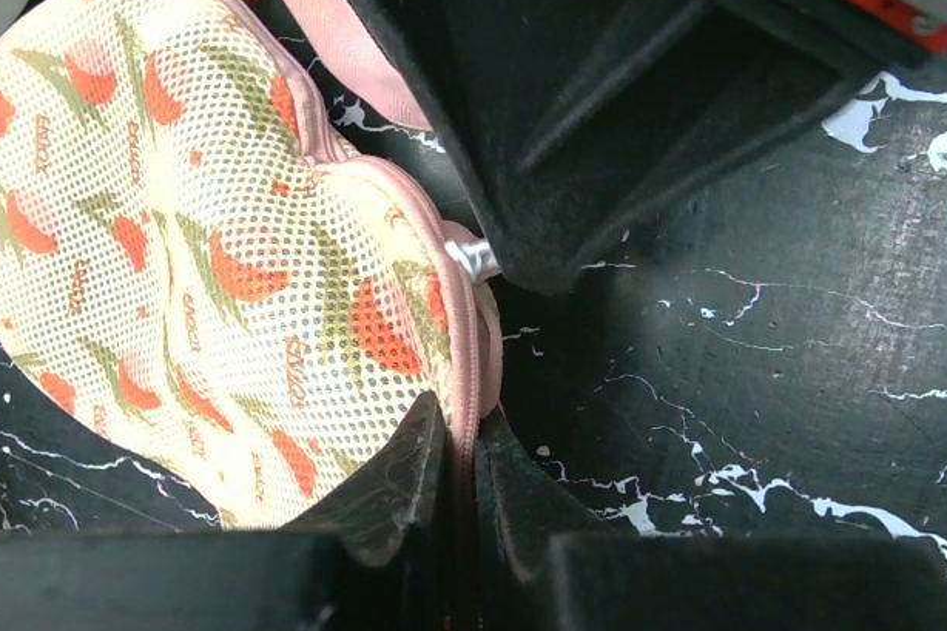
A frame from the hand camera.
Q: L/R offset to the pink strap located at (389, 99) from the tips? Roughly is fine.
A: left: 28 millimetres
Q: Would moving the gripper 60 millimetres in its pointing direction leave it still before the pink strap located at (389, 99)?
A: yep
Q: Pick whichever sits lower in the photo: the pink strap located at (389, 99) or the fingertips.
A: the fingertips
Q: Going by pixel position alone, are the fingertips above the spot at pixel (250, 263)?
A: nope
